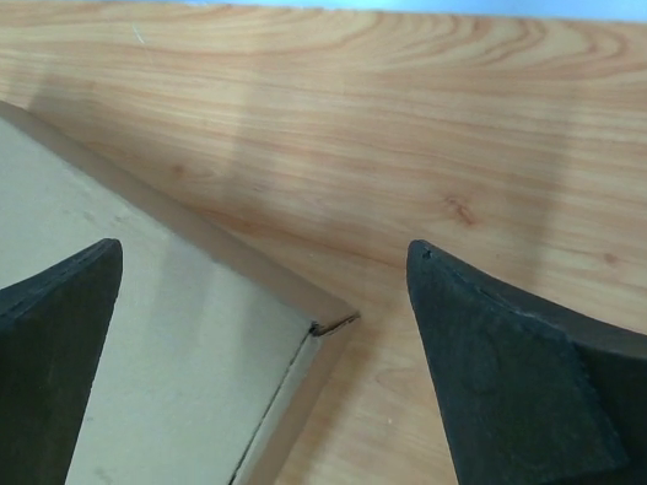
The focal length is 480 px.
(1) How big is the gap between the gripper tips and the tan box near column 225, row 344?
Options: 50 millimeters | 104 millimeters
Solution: 50 millimeters
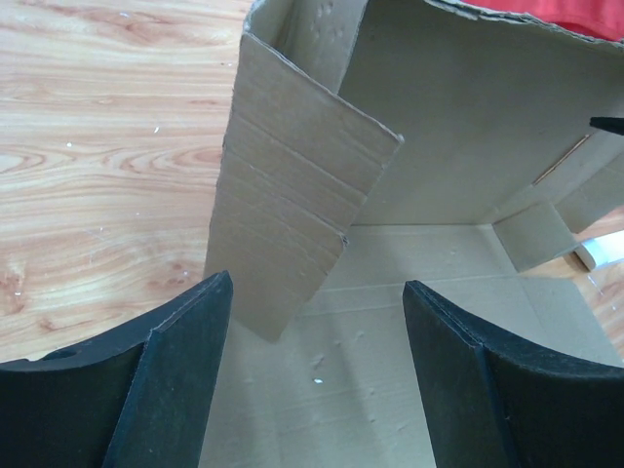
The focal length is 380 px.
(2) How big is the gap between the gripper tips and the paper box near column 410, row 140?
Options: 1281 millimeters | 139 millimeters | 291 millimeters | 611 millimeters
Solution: 139 millimeters
